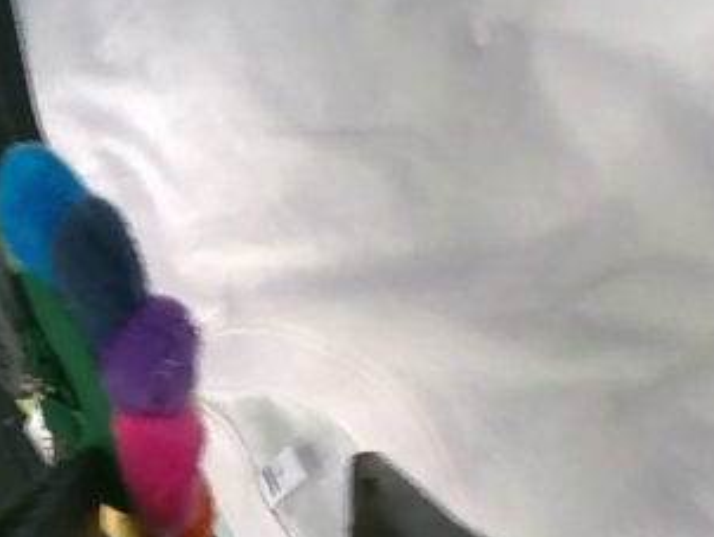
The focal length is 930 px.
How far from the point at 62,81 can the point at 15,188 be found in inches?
11.42

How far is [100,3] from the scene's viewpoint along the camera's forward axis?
1.287ft

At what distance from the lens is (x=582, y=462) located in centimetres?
24.7

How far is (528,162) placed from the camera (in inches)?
10.70

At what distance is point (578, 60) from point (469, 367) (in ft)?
0.293

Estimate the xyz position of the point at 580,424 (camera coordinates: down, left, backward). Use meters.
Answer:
(0.041, -0.058, -0.250)

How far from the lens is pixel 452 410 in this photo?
272mm

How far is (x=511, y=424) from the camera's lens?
261 mm

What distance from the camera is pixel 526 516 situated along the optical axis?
0.253 metres

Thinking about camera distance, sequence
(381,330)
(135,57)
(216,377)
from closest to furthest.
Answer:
(381,330)
(216,377)
(135,57)

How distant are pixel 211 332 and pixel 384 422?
0.078 m

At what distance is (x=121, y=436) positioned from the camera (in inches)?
4.80

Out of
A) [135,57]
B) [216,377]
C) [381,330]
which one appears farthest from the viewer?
[135,57]

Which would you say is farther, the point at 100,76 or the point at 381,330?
the point at 100,76

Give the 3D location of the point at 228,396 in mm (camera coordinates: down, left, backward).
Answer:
(45, 45, -320)

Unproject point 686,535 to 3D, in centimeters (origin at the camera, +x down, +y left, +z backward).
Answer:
(6.5, -7.9, -23.0)

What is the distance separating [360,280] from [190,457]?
0.589 ft

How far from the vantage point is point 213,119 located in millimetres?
345

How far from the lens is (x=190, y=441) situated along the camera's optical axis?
0.121 meters

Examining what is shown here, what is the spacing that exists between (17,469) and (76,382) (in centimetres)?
27.1

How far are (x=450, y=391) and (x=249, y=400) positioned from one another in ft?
0.251
